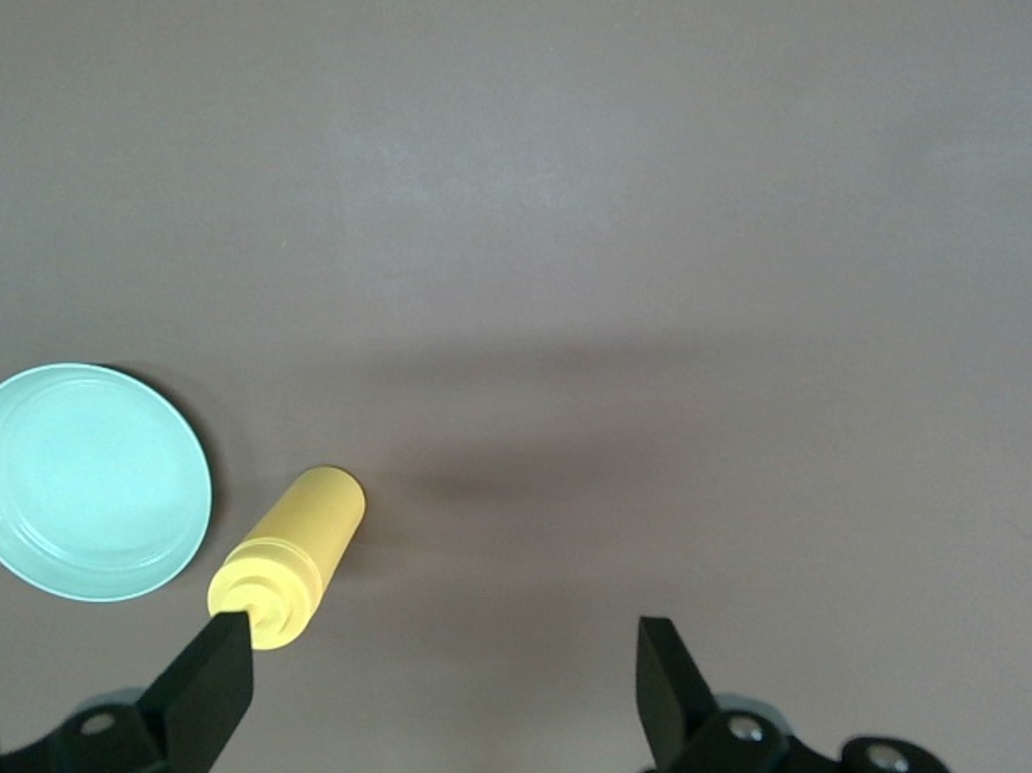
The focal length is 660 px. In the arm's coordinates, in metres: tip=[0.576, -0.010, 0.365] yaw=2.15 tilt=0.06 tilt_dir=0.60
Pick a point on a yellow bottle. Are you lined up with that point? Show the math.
Yellow bottle: pixel (277, 573)
Spot straight below the gripper: (475, 384)
Offset right in the image ≈ -0.113 m
Offset up in the image ≈ -0.083 m
Image right, in the arm's axes = (cos(yaw), sin(yaw)) = (cos(2.15), sin(2.15)) = (-0.547, 0.837)
Image up, in the arm's axes = (-sin(yaw), cos(yaw)) = (-0.837, -0.547)
Move = offset right × image right + offset up × image up = -0.113 × (-0.547, 0.837) + (-0.083) × (-0.837, -0.547) = (0.131, -0.049) m
New position = tip + move = (0.576, -0.010) + (0.131, -0.049) = (0.707, -0.059) m
Length of the move = √(0.131² + (-0.049)²) = 0.140 m
Lined up (within 0.02 m)? 0.140 ≥ 0.02, so no
